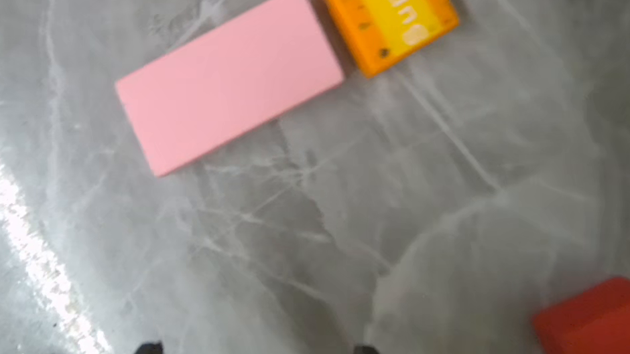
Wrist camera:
Longest side of the pale pink block at (245,72) — how long? No need to be exact. -> 2 in
The pale pink block at (245,72): how wide? No need to be exact. -> 1 in
